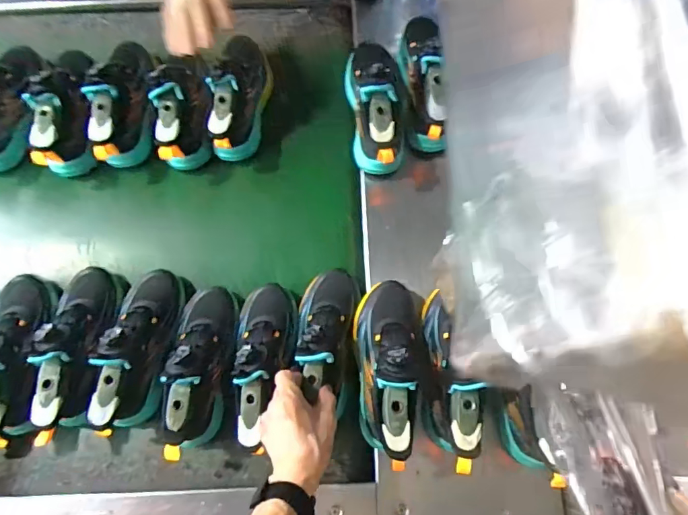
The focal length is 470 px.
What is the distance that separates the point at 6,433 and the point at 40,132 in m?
0.434

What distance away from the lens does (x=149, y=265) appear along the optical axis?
0.760 meters

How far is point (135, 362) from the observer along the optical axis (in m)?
0.618

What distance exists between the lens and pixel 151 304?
0.663 metres

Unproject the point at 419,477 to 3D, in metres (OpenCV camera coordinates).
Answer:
(0.098, 0.287, 0.618)

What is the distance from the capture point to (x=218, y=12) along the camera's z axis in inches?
25.69

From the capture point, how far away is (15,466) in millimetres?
653

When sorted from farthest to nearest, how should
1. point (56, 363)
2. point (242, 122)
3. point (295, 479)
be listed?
1. point (242, 122)
2. point (56, 363)
3. point (295, 479)

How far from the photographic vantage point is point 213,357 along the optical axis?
0.625 metres

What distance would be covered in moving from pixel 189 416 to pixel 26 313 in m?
0.299

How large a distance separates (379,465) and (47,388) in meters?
0.435

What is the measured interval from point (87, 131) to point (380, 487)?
25.95 inches

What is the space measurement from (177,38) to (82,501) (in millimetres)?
637

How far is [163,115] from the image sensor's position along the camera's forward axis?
27.71 inches

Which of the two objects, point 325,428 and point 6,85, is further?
point 6,85

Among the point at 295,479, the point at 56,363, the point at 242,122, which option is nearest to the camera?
the point at 295,479

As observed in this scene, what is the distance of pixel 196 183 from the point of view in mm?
798

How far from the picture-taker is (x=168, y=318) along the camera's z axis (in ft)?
2.200

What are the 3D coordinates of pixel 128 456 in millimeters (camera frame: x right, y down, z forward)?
(-302, 279, 664)

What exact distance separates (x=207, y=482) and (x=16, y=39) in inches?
35.69

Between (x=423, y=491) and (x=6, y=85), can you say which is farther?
(x=6, y=85)

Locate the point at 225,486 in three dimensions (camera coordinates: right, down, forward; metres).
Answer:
(-0.160, 0.308, 0.638)

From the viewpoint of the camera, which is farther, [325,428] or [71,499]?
[71,499]
